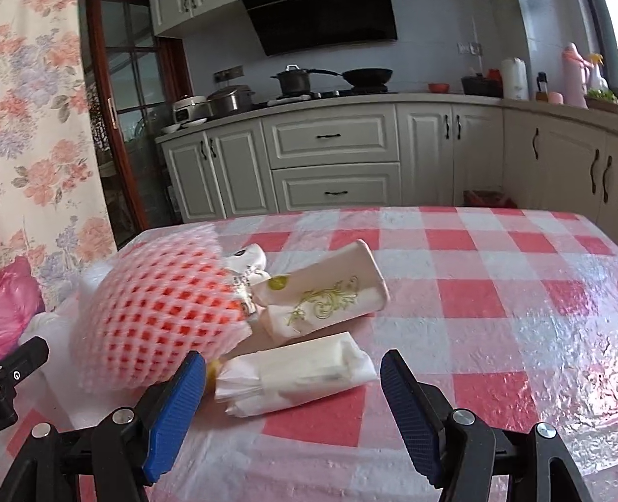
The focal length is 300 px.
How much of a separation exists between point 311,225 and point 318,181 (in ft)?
4.38

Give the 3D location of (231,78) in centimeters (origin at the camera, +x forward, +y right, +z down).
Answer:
(202.1, -56.6, -133.8)

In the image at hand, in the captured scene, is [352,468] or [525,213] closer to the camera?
[352,468]

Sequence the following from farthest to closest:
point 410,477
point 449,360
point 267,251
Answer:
point 267,251 > point 449,360 > point 410,477

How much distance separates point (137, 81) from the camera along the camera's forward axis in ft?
5.77

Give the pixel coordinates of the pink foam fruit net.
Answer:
(163, 320)

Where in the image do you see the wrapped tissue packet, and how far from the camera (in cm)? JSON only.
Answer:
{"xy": [296, 378], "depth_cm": 16.4}

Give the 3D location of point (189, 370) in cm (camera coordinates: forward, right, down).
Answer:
(9.7, -4.3, 4.2)

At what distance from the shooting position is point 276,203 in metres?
1.83

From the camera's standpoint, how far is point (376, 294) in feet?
0.69

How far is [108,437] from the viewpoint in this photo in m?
0.06

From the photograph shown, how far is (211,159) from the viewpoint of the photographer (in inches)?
70.56

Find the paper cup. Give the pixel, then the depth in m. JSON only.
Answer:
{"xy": [330, 294], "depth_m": 0.214}

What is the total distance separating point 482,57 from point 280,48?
1.38m

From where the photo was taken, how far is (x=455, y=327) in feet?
0.69

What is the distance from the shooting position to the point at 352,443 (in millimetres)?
143

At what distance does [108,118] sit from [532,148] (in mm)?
2291

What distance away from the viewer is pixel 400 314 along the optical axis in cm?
23.4

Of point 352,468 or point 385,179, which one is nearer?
point 352,468

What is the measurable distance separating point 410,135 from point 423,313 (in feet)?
4.75
